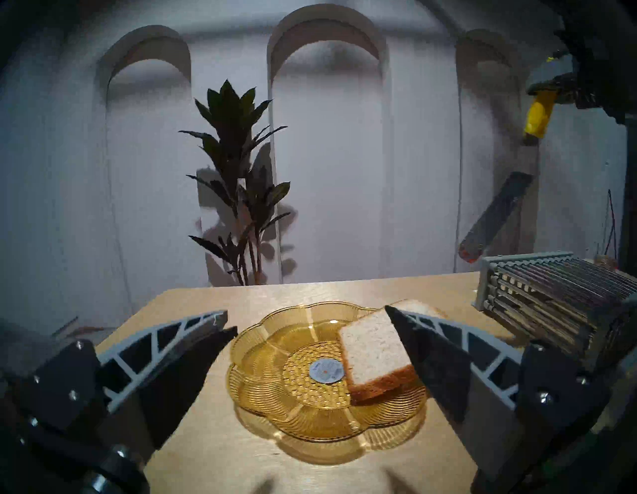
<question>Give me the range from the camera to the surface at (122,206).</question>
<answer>166.5 centimeters</answer>
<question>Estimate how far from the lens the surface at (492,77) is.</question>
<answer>162.3 centimeters</answer>
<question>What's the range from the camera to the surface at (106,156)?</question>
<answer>156.9 centimeters</answer>
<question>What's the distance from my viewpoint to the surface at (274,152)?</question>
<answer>162.5 centimeters</answer>
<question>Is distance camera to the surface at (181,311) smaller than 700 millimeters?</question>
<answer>yes</answer>
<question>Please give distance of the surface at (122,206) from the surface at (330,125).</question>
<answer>166.9 centimeters</answer>
